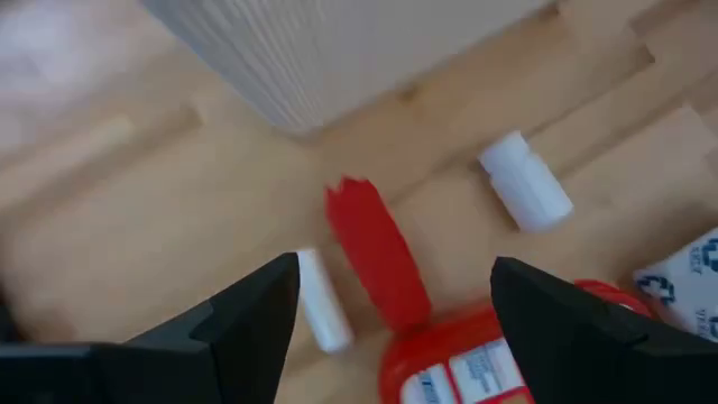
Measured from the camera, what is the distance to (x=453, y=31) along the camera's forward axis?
0.844ft

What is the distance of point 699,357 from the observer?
0.155 ft

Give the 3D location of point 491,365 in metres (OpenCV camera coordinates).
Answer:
(0.077, 0.094, 0.215)

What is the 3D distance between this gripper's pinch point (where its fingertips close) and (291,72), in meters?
0.13

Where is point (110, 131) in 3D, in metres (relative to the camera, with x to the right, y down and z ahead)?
(-0.210, -0.062, 0.300)

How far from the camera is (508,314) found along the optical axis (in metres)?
0.09

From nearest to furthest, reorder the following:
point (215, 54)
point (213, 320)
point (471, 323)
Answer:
point (213, 320)
point (215, 54)
point (471, 323)

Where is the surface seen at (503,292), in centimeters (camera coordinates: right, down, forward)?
(3.8, 2.3, 9.7)

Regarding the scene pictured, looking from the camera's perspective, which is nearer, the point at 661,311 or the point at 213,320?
the point at 213,320

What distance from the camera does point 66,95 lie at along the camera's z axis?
302 millimetres

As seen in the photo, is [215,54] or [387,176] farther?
[387,176]

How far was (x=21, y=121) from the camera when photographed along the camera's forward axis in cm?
29.8

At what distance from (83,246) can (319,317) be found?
0.651ft

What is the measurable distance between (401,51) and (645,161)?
24.1 centimetres

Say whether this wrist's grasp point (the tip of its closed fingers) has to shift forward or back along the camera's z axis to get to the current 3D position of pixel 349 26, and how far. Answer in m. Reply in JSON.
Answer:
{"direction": "forward", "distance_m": 0.065}

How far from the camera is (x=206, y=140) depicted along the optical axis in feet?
0.99

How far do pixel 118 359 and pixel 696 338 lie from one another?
85 millimetres

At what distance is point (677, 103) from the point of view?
0.32 meters

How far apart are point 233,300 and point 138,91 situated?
305 millimetres

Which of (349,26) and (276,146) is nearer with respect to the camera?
(349,26)

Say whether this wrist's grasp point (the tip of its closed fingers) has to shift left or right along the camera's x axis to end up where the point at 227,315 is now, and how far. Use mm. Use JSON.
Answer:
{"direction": "left", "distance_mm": 35}

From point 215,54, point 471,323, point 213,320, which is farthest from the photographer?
point 471,323

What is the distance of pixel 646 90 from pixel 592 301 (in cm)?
34.3

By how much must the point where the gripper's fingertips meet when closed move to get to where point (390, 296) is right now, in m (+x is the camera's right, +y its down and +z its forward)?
(0.012, 0.050, 0.167)

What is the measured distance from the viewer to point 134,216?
29.2 centimetres

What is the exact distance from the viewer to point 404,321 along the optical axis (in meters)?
0.28

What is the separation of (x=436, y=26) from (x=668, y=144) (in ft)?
0.80
